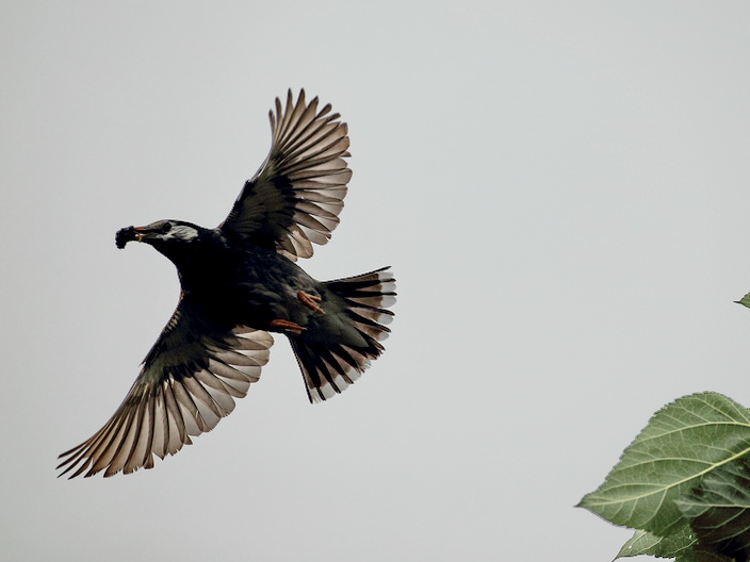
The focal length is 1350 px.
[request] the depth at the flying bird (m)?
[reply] Its depth is about 0.799 metres.
